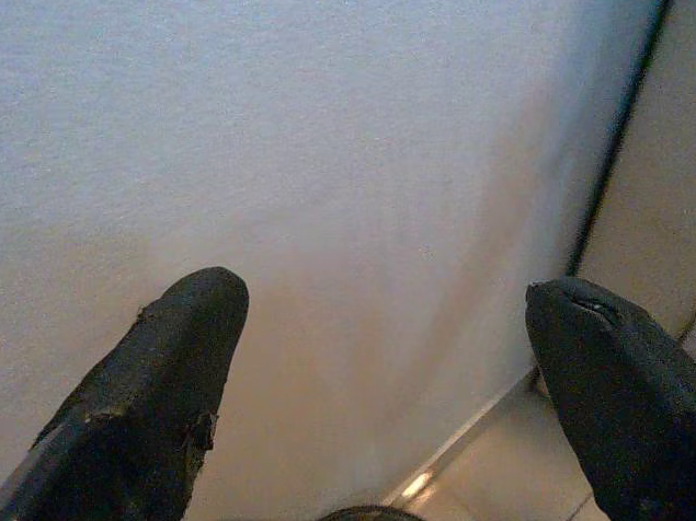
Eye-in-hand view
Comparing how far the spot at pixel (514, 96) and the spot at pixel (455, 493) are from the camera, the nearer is the spot at pixel (514, 96).
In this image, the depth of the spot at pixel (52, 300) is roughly 7.4 inches.
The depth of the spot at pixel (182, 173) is 7.6 inches.
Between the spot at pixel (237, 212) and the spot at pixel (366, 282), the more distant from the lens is the spot at pixel (366, 282).
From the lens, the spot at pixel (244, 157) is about 8.2 inches away.
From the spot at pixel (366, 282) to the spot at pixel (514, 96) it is 6.8 inches.
